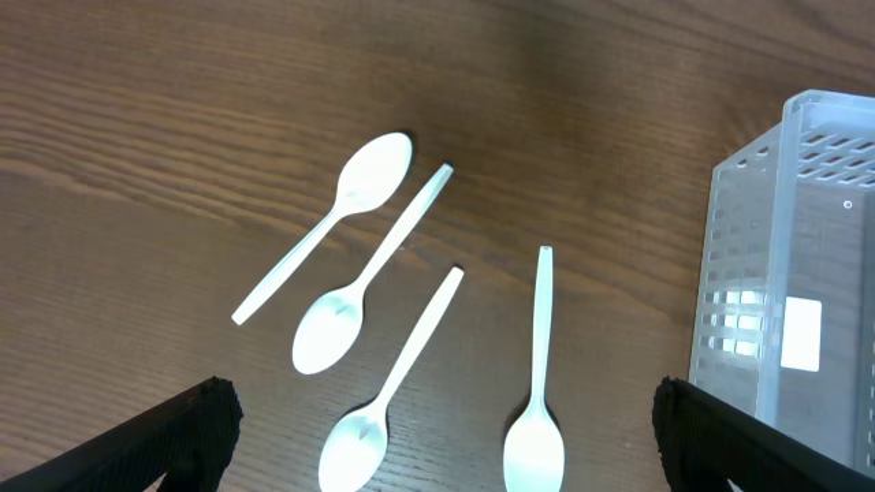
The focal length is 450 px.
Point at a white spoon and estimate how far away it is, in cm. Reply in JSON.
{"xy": [330, 327], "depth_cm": 29.4}
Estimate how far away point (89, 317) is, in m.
0.30
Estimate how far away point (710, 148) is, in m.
0.30
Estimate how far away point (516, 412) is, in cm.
28.6
